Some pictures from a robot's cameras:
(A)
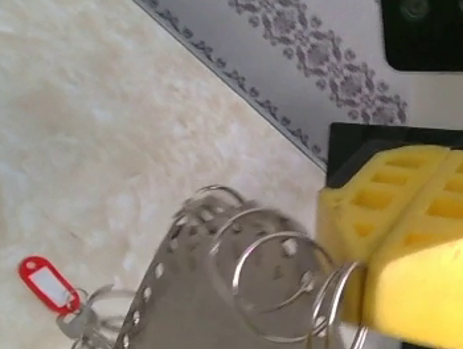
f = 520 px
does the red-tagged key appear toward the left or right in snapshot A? left
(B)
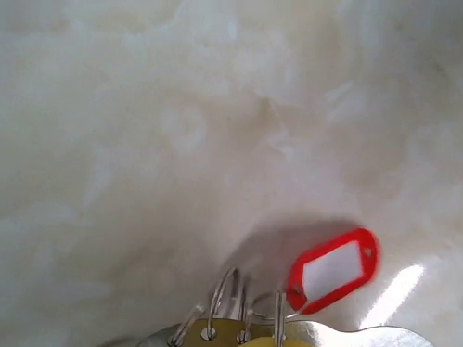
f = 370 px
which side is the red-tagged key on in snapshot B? right
